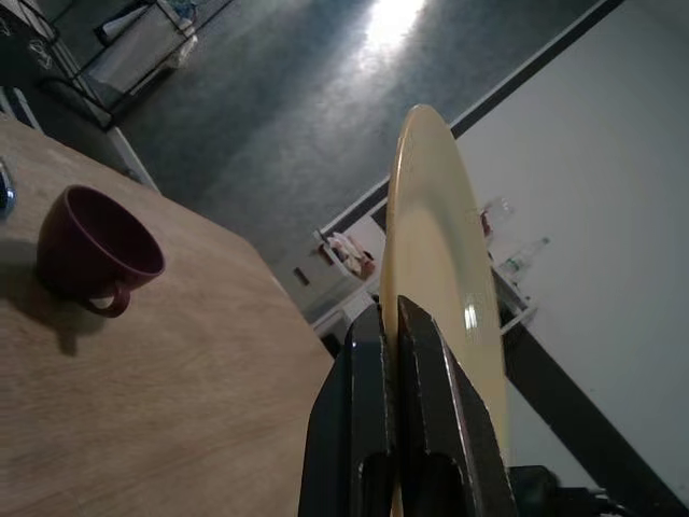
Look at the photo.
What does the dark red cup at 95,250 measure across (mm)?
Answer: Approx. 84 mm.
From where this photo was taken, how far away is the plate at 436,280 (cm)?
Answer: Approx. 20 cm.
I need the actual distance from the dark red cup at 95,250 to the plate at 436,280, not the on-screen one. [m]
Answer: Approx. 0.26 m.
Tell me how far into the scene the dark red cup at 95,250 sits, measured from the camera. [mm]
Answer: Approx. 319 mm.
